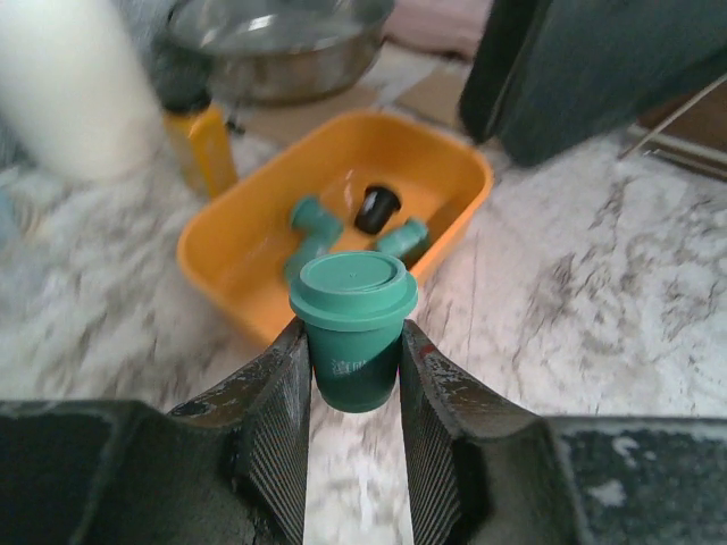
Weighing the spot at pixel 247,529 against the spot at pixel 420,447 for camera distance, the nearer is the spot at pixel 247,529.
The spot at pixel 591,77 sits 95 mm from the camera.
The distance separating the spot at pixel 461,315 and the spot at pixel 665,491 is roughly 335 mm.
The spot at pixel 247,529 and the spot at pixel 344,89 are 531 mm apart.
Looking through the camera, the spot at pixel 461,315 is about 360 mm away.
